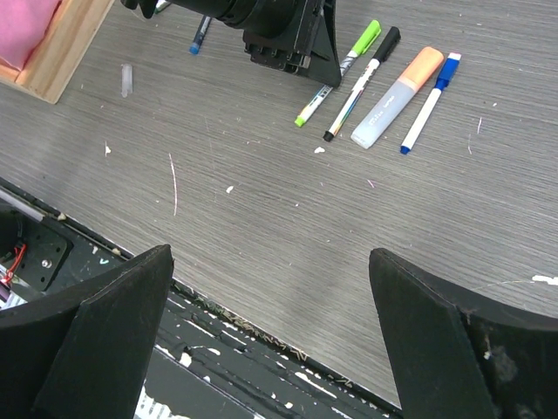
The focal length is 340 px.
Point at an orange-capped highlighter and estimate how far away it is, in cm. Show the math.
Location: (429, 58)
Opposite edges: (358, 143), (437, 50)
Size in pixels = sqrt((437 - 358)**2 + (143 - 50)**2) = 122 px
True size ~ 11.7 cm
Distance from the camera = focal length * true size / size in pixels = 340 * 11.7 / 122 = 32.6 cm
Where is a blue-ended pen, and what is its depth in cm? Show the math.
Location: (450, 65)
Opposite edges: (404, 154), (457, 53)
Size in pixels = sqrt((457 - 404)**2 + (154 - 53)**2) = 114 px
True size ~ 11.1 cm
Distance from the camera = focal length * true size / size in pixels = 340 * 11.1 / 114 = 33.1 cm
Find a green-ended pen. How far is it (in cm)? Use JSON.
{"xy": [372, 30], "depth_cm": 36.6}
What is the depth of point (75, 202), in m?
0.440
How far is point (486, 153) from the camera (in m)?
0.314
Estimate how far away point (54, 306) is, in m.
0.080
